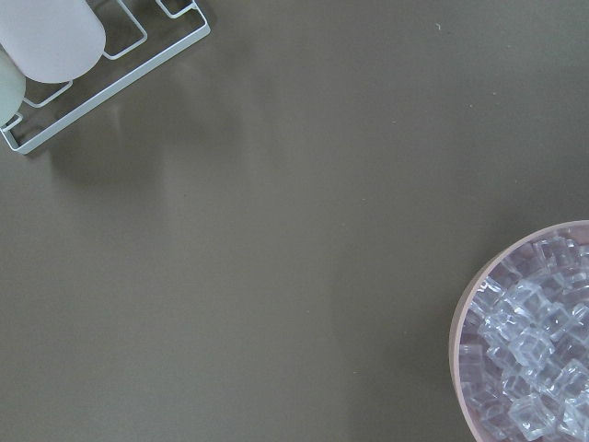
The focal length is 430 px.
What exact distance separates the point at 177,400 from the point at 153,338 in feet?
0.199

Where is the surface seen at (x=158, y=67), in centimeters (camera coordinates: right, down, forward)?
(-13.6, -15.5, 42.7)

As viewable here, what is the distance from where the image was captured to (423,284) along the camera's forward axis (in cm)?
39.5

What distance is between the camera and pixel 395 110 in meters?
0.412

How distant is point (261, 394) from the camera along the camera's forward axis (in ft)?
1.288

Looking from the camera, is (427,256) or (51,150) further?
(51,150)

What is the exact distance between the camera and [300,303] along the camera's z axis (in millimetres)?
399

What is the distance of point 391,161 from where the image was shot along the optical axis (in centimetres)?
40.7

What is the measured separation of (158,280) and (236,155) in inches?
5.55

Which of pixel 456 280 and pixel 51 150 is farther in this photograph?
pixel 51 150

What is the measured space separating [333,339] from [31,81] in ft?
1.277

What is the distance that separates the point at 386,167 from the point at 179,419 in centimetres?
30.4

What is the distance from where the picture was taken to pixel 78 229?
0.415 metres

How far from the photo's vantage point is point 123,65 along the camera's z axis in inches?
16.68

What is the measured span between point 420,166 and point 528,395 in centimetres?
21.1

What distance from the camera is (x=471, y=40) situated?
414mm

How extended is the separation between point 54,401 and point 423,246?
375 mm

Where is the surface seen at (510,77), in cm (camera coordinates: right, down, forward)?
(20.6, -14.0, 40.9)

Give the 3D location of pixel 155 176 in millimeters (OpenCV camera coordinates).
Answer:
(-136, -46, 417)

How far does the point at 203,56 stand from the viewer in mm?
426
